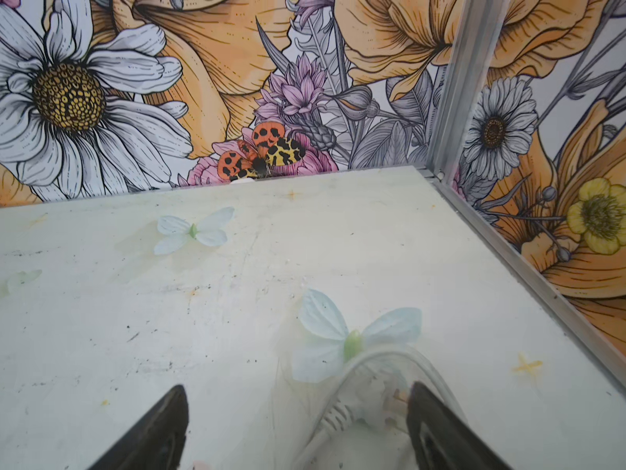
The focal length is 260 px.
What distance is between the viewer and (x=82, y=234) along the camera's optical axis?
335 millimetres

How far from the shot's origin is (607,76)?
0.832 ft

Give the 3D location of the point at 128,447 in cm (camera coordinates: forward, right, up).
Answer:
(5.9, -4.5, -4.9)

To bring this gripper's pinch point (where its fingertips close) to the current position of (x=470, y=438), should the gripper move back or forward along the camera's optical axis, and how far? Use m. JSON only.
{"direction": "back", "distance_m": 0.026}

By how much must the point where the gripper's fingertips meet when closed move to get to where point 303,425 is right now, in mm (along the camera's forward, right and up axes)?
(75, 0, -62)

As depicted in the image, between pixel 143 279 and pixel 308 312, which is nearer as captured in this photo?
pixel 308 312

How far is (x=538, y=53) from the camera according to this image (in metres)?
0.32

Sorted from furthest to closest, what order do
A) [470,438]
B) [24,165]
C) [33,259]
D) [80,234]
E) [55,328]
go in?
[24,165], [80,234], [33,259], [55,328], [470,438]

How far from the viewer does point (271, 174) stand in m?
0.47

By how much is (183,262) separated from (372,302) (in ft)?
0.68

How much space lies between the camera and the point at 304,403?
0.577ft

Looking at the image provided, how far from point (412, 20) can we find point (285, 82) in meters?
0.19

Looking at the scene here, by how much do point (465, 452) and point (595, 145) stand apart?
1.070ft

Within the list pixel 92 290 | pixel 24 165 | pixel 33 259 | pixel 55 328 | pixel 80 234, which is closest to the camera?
pixel 55 328

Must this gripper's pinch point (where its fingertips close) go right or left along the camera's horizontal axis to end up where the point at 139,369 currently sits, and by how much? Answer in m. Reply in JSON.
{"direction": "left", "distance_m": 0.131}

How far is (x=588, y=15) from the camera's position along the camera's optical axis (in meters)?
0.27

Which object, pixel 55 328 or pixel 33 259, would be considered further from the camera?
pixel 33 259

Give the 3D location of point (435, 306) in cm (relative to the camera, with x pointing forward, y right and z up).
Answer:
(23.5, 10.7, -6.0)

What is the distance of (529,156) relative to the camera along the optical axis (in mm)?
331

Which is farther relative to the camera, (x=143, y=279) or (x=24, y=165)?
(x=24, y=165)

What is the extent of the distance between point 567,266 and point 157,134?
22.02 inches

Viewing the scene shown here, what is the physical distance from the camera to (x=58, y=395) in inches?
7.10

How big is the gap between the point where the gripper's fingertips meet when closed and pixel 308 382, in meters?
0.11

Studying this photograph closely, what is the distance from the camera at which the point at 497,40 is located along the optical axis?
1.202 ft

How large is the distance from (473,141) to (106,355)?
1.709ft

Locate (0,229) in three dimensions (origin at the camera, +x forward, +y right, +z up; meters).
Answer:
(0.353, -0.452, 0.009)

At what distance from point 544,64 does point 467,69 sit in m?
0.10
